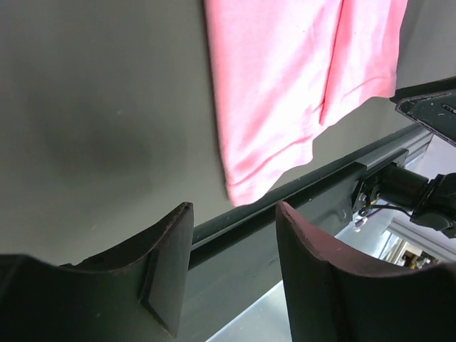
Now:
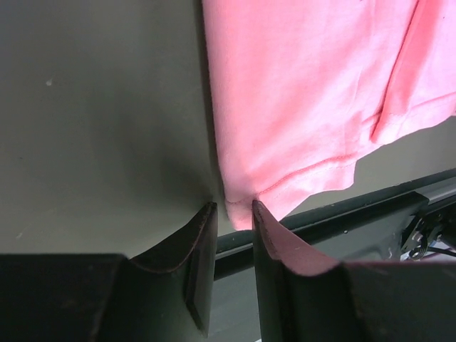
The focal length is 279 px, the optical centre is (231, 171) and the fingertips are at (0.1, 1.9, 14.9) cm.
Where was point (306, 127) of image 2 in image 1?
[277, 120]
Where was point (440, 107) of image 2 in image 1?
[363, 91]
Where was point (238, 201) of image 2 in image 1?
[236, 183]
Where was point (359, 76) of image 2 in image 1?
[309, 81]
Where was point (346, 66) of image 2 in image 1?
[300, 75]
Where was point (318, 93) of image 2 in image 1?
[283, 96]
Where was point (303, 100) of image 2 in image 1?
[274, 102]
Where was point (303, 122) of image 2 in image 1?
[275, 118]
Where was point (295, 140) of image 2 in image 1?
[270, 131]
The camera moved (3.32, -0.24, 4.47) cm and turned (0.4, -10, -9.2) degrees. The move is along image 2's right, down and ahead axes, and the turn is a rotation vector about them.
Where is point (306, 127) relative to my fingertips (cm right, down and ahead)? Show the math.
Match in image 1: (277, 120)
Lens distortion: small
Without the rotation = (277, 120) rotated by (-0.4, 10, 9.2) degrees = (337, 132)
Parallax in x = 337 - 306 = 31 px
Pixels from centre = 337 - 231 = 106 px
Depth = (focal length · move right - pixels from centre · move ahead) / parallax = (279 · 3.32 - 106 · 4.47) / 31 = (926.28 - 473.82) / 31 = 452.46 / 31 = 14.6 cm
Right of the camera = (x - centre x) · depth / focal length = (306 - 231) · 14.6 / 279 = 3.9 cm
Down from the camera = (y - centre y) · depth / focal length = (127 - 171) · 14.6 / 279 = -2.3 cm
Offset = (right, down, depth) - fingertips = (3.9, -2.3, 14.6) - (0.1, 1.9, 14.9) = (3.8, -4.2, -0.3) cm
Between the fingers? no
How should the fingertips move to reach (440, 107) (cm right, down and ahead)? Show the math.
Match in image 1: (363, 91)
Lens distortion: small
Without the rotation = (363, 91) rotated by (-0.4, 10, 9.2) degrees = (441, 113)
Parallax in y = 113 - 107 = 6 px, too small to triangulate
Depth ≈ 20.4 cm
Right of the camera ≈ 15.5 cm
Down from the camera ≈ -4.8 cm
Offset = (right, down, depth) - fingertips = (15.5, -4.8, 20.4) - (0.1, 1.9, 14.9) = (15.4, -6.7, 5.5) cm
Between the fingers? no
